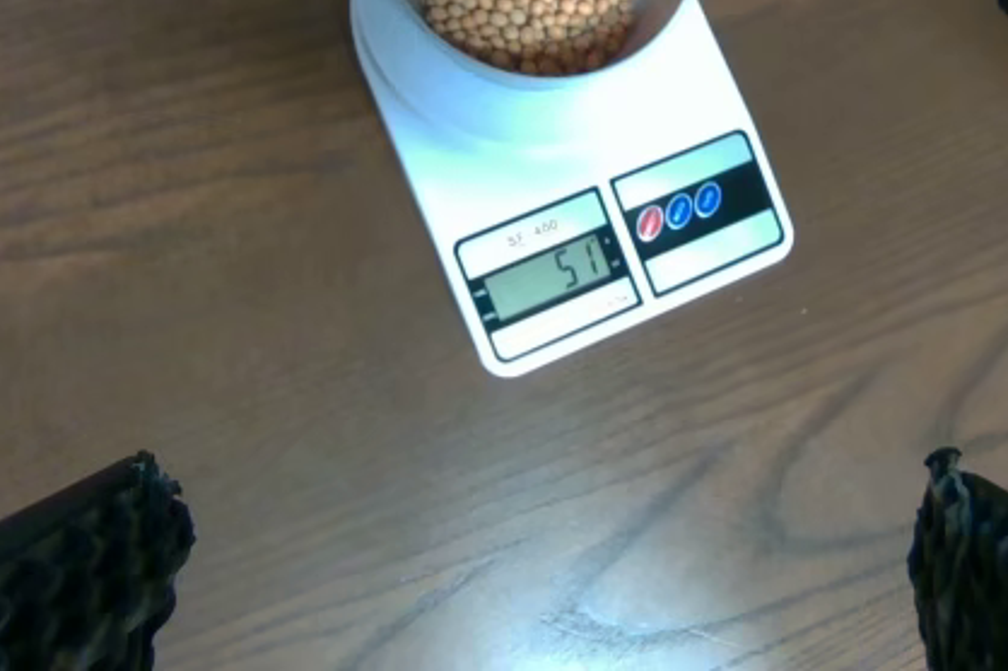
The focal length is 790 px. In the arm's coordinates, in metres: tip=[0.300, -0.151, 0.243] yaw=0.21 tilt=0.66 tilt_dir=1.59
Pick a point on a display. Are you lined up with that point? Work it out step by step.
Display: at (567, 269)
Where the gripper would land if it went straight down: (467, 423)
Offset right in the image ≈ 0.039 m
Offset up in the image ≈ 0.065 m
Image right, in the arm's axes = (cos(yaw), sin(yaw)) = (cos(0.21), sin(0.21)) = (0.978, 0.208)
Image up, in the arm's axes = (-sin(yaw), cos(yaw)) = (-0.208, 0.978)
Move = offset right × image right + offset up × image up = 0.039 × (0.978, 0.208) + 0.065 × (-0.208, 0.978) = (0.025, 0.072) m
New position = tip + move = (0.300, -0.151) + (0.025, 0.072) = (0.325, -0.079) m
Distance to move = √(0.025² + 0.072²) = 0.076 m
Lined up (within 0.02 m)? 0.076 ≥ 0.02, so no
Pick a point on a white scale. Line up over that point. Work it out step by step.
White scale: at (594, 187)
Where the gripper would land if it went straight down: (467, 423)
Offset right in the image ≈ 0.050 m
Offset up in the image ≈ 0.101 m
Image right, in the arm's axes = (cos(yaw), sin(yaw)) = (cos(0.21), sin(0.21)) = (0.978, 0.208)
Image up, in the arm's axes = (-sin(yaw), cos(yaw)) = (-0.208, 0.978)
Move = offset right × image right + offset up × image up = 0.050 × (0.978, 0.208) + 0.101 × (-0.208, 0.978) = (0.028, 0.109) m
New position = tip + move = (0.300, -0.151) + (0.028, 0.109) = (0.328, -0.042) m
Distance to move = √(0.028² + 0.109²) = 0.113 m
Lined up before the move (within 0.02 m)? 0.113 ≥ 0.02, so no
